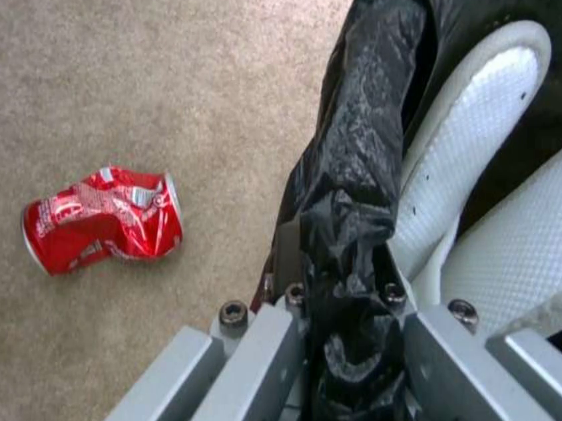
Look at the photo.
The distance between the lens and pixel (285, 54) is 45 centimeters.
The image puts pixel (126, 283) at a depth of 33 centimeters.
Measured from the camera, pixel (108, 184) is 32 centimeters away.
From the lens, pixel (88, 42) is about 41 centimeters away.
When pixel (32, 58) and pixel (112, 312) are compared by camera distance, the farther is pixel (32, 58).
